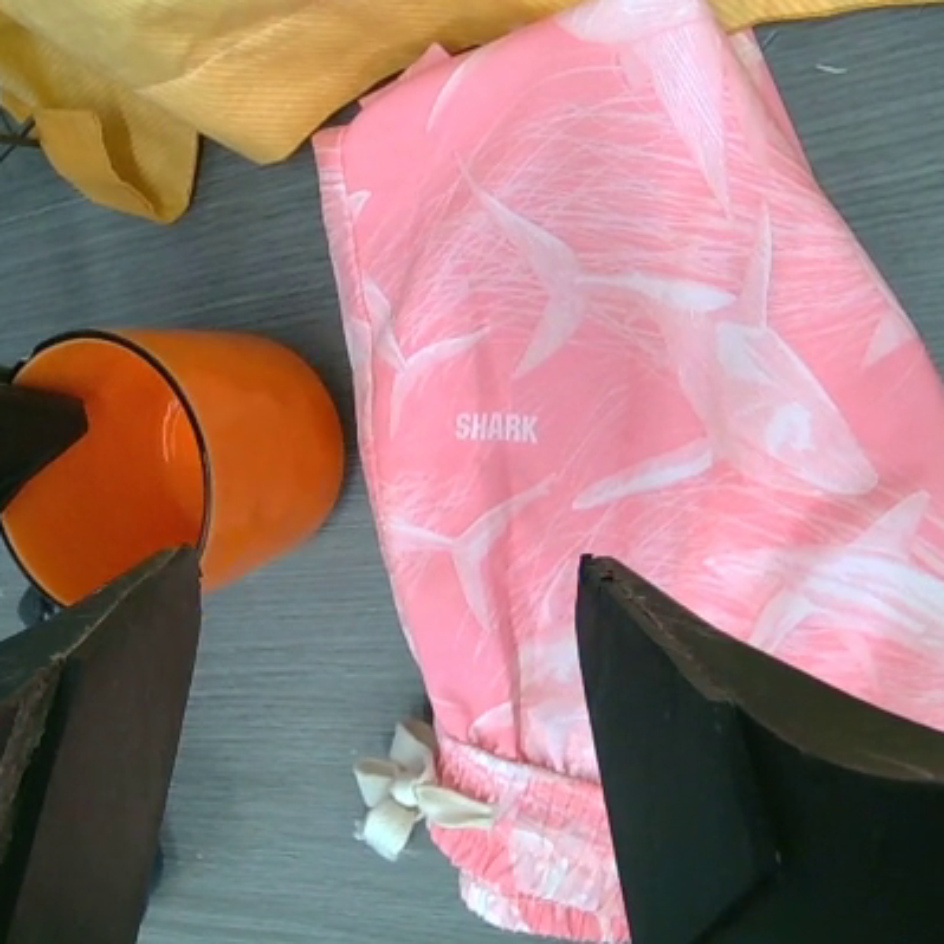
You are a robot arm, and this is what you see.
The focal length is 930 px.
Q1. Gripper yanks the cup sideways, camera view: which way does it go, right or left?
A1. right

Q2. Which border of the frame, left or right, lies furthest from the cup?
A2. right

